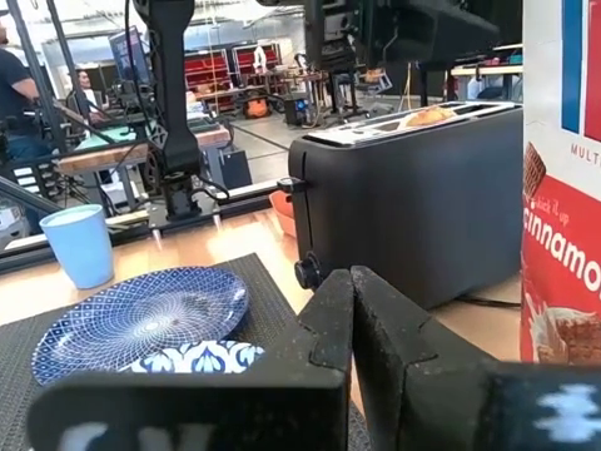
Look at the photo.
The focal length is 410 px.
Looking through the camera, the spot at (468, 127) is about 35.0 centimetres away.
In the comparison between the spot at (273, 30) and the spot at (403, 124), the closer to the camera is the spot at (403, 124).
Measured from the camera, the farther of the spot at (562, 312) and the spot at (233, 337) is the spot at (233, 337).
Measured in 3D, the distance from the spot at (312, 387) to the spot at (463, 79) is 419.5 centimetres.
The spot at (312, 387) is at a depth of 3.5 centimetres.
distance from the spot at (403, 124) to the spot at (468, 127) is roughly 5.6 centimetres
